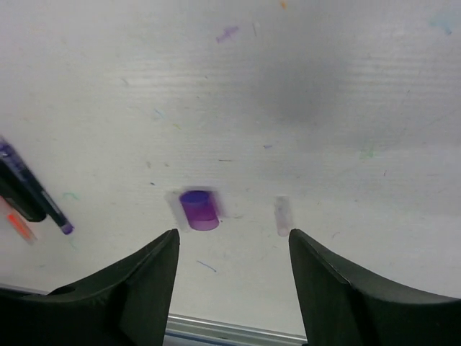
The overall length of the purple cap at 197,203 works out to 3.4 cm.
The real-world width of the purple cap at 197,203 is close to 2.4 cm.
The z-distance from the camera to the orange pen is 31.4 cm.
